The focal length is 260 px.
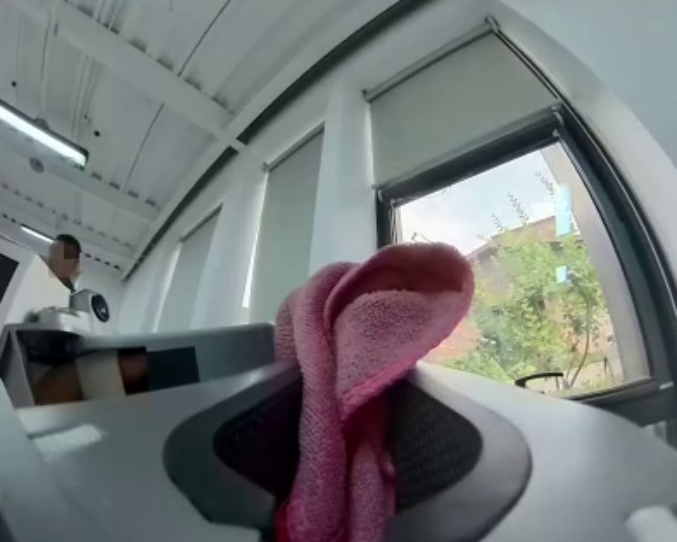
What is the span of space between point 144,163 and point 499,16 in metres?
3.058

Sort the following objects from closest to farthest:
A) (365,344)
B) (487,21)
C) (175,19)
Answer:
(365,344) < (487,21) < (175,19)

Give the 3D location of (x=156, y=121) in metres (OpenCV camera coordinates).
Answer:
(-1.550, -1.180, 1.732)

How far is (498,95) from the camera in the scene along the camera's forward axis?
691 mm

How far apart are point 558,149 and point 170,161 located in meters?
2.894

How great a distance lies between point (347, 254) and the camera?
0.772 m

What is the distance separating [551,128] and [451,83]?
48.5 centimetres

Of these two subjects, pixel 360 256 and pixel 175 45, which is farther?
pixel 175 45

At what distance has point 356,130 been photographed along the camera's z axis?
1.034 meters

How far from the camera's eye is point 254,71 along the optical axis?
1386 mm

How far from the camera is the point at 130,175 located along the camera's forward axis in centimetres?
235.7

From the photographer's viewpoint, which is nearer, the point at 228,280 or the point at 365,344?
the point at 365,344

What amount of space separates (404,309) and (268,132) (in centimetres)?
181.2

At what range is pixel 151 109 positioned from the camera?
1.617 m

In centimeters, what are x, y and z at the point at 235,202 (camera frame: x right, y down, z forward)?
(-66.5, -42.4, 158.8)

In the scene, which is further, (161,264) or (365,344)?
(161,264)

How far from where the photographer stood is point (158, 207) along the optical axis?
293.9 centimetres

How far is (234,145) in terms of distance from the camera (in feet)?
5.790

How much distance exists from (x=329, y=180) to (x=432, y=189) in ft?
1.265

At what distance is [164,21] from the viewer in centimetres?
100.8

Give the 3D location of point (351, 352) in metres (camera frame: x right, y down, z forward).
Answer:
(0.004, 0.028, 0.089)

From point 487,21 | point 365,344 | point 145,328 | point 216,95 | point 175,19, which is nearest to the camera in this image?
point 365,344

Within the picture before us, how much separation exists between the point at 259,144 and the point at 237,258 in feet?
2.701
